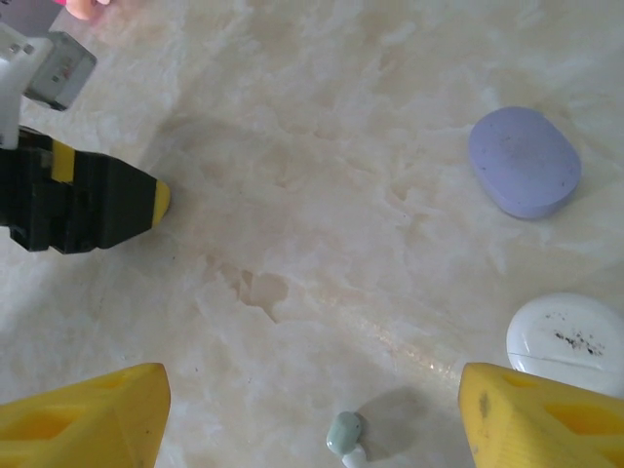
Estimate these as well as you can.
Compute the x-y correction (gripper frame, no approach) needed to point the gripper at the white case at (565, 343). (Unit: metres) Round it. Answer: right 0.11, then down 0.04
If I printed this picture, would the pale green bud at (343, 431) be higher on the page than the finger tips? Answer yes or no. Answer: No
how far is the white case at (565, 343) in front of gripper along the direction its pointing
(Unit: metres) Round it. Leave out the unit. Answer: 0.06
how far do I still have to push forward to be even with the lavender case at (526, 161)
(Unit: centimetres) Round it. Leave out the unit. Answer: 11
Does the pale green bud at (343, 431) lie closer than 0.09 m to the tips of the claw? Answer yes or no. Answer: No
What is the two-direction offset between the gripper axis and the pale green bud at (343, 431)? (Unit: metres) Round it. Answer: right 0.02, then down 0.10
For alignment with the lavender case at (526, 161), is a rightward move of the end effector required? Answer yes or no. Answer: Yes
